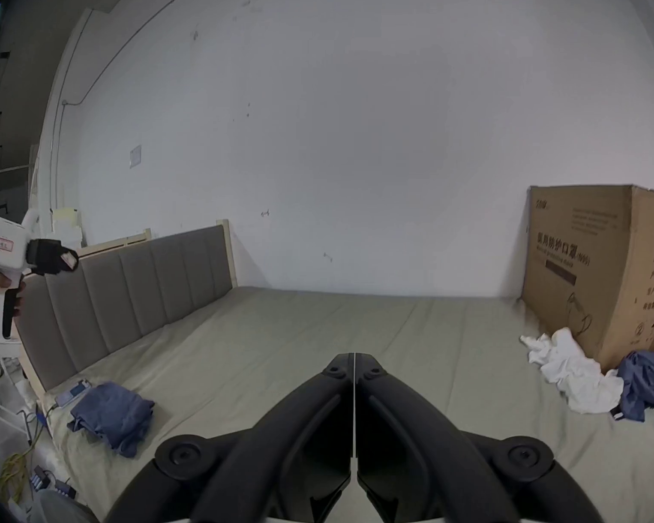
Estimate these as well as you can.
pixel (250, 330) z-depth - 849 mm
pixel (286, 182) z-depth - 1151 mm
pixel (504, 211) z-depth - 838 mm
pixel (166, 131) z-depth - 1374 mm
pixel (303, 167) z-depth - 1102 mm
